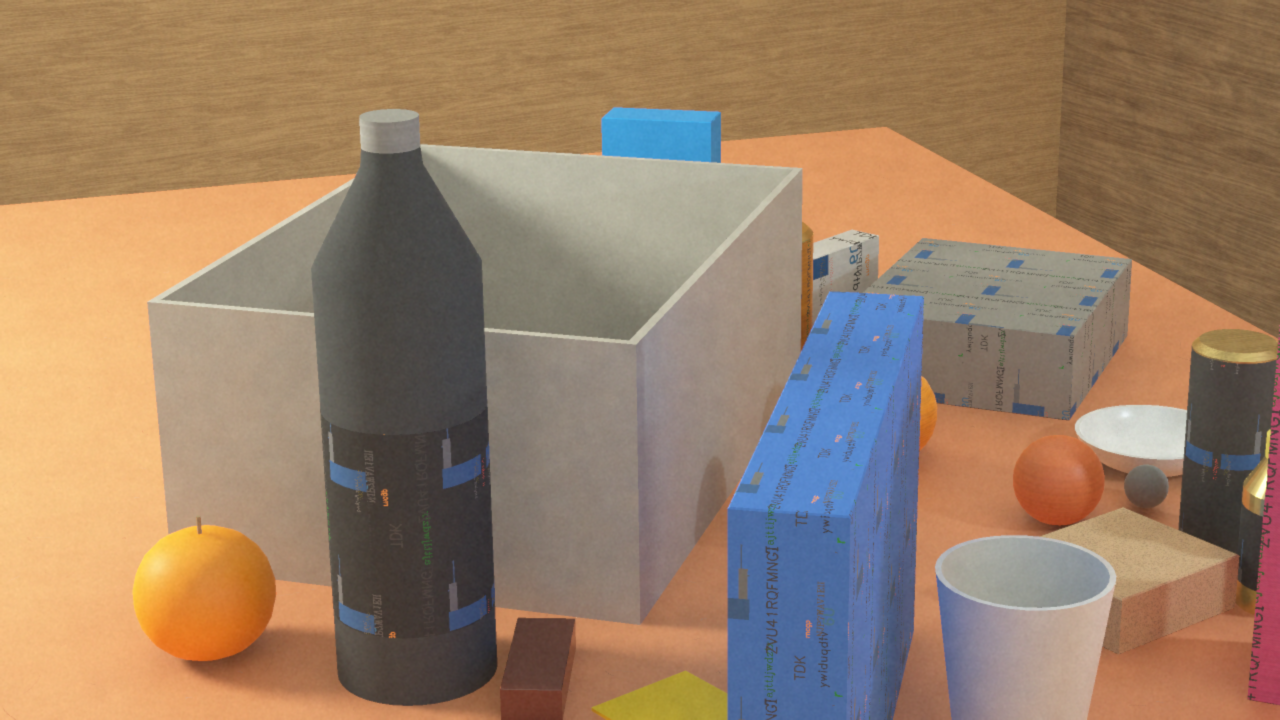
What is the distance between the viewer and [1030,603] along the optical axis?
1.13 meters

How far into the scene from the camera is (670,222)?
5.278ft

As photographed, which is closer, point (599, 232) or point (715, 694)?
point (715, 694)

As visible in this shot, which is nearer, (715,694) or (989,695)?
(989,695)

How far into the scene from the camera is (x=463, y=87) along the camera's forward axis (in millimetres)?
4206

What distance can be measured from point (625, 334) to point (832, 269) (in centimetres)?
18.9

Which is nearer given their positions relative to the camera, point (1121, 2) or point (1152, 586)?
point (1152, 586)

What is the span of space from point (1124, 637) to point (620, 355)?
0.32m

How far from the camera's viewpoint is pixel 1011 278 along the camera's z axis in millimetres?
1673

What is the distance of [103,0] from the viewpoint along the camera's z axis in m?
3.85

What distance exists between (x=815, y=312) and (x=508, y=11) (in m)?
2.58

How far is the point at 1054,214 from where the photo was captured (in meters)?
4.93

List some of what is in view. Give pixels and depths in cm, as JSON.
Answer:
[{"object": "ball", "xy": [1058, 480], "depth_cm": 136.1}, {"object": "can", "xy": [1224, 429], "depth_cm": 130.6}]

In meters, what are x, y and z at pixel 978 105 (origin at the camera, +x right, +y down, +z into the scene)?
(0.728, -0.547, 4.755)

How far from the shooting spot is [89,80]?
3883mm

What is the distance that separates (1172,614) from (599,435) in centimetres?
33.7

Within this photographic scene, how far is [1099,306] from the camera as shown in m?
1.62

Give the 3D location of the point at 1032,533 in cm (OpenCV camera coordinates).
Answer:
(24.5, 10.8, 138.2)
